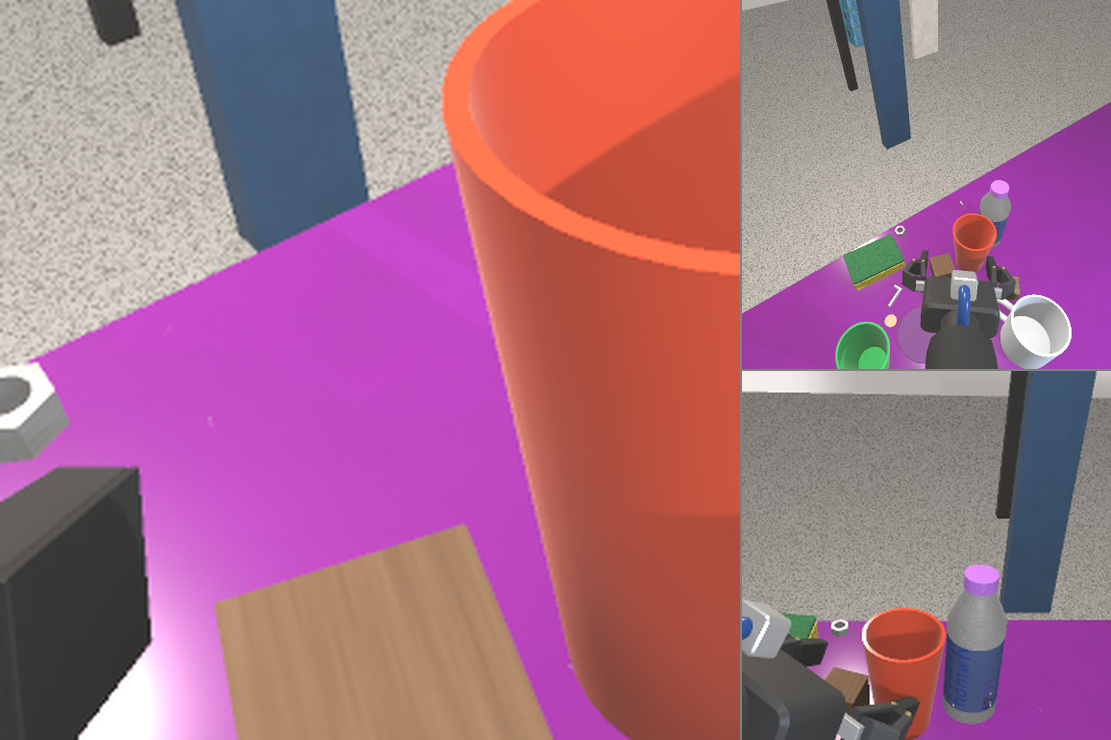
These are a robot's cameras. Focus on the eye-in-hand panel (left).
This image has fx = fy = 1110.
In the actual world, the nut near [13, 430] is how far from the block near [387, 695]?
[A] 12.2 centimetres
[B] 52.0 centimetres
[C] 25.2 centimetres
A
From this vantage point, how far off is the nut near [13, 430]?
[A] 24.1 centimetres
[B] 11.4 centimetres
A
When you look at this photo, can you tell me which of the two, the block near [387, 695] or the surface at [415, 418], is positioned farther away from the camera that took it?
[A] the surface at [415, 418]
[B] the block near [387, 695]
A
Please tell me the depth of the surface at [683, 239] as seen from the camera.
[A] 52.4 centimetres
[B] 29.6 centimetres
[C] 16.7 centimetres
C
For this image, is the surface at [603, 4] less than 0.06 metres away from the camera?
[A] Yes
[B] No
B
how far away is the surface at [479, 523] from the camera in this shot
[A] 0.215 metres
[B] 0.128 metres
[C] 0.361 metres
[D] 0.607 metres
A
